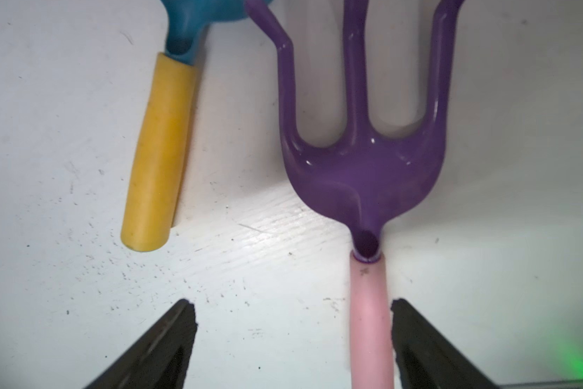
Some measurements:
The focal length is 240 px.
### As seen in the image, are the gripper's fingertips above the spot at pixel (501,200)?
no

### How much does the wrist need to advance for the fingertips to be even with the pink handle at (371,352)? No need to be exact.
1 cm

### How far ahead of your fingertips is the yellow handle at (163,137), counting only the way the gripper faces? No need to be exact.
4 cm

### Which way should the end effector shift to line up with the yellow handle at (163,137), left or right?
left

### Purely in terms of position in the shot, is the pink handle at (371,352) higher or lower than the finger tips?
lower

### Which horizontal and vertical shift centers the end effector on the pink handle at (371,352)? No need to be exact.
right by 4 cm and down by 5 cm

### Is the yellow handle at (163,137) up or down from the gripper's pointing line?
up

